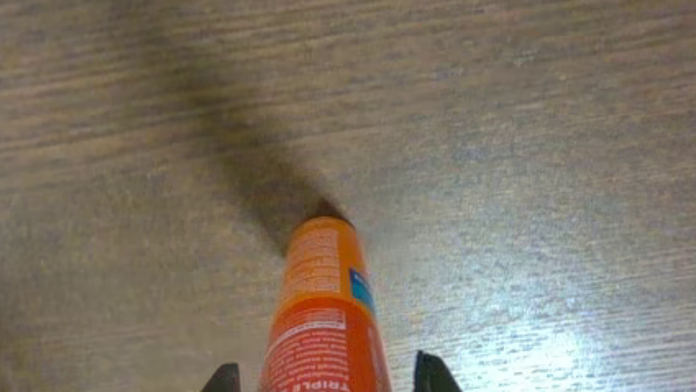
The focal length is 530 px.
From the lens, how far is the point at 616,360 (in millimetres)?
222

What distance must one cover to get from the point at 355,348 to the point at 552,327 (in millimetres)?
147

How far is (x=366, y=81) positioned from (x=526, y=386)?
0.138m

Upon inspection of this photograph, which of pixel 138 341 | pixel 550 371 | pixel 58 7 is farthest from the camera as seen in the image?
pixel 550 371

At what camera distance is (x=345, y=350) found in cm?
9.1

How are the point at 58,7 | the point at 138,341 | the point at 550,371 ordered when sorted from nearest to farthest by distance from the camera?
the point at 58,7
the point at 138,341
the point at 550,371

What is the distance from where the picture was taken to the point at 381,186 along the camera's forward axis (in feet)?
0.635

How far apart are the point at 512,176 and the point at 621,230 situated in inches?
1.88

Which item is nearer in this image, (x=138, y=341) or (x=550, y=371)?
(x=138, y=341)

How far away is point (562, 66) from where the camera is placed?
18.9cm

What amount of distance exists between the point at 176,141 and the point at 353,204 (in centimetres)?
6.7

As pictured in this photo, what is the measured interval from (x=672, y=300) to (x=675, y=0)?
0.365 feet

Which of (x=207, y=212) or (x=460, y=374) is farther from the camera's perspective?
(x=460, y=374)

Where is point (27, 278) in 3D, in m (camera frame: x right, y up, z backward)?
(-0.121, -0.031, -0.189)

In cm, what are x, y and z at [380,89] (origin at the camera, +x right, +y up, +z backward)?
(1.0, 3.7, -18.5)

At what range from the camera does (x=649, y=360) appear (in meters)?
0.223

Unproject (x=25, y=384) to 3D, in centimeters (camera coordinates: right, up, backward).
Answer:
(-12.9, -7.6, -20.0)

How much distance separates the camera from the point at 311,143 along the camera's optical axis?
0.614 ft

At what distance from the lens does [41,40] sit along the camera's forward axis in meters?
0.169

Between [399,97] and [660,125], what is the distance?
0.307ft

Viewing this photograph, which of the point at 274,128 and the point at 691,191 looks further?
the point at 691,191

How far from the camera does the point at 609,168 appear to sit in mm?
200

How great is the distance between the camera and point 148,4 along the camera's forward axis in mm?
170
